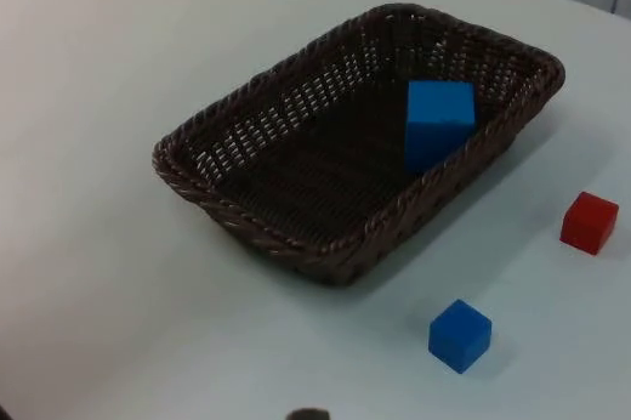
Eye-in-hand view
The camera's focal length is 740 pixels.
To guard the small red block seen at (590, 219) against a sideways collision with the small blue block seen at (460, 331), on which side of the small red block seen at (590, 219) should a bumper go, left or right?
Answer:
left
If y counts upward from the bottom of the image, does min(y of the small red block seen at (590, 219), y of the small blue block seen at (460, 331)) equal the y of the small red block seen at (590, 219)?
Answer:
no
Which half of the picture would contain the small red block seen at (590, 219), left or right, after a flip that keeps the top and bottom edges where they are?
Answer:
left
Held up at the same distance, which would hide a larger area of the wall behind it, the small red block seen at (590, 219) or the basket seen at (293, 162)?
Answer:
the basket
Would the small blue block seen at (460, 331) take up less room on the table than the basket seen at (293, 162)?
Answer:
yes
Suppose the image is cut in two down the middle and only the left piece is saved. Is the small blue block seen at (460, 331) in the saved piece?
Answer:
no
